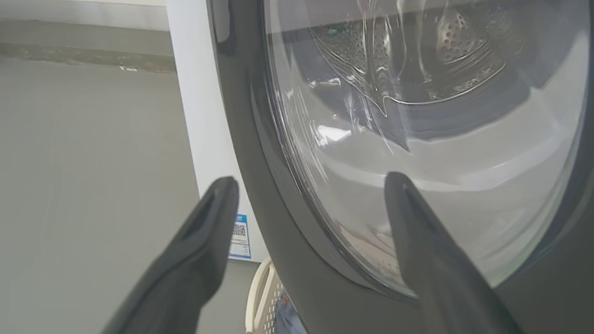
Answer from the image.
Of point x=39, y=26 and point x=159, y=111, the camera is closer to point x=159, y=111.
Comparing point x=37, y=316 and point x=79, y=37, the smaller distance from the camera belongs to point x=37, y=316.
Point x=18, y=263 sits 668 mm from the camera.
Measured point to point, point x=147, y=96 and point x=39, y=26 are 680 mm apart.
